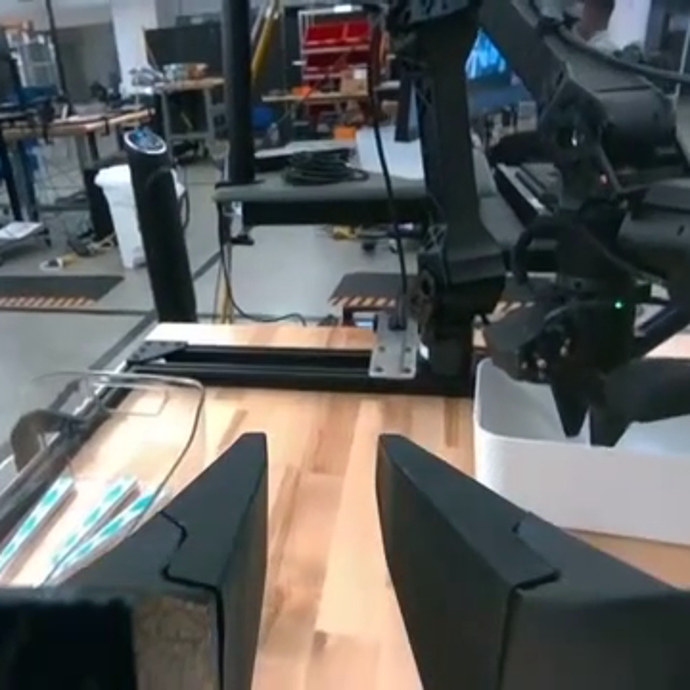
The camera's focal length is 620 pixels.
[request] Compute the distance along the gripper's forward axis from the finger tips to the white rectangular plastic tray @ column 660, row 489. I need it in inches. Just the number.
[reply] 11.1
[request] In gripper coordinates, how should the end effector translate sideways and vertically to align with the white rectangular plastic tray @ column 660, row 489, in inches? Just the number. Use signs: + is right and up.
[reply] [10.5, -7.4]
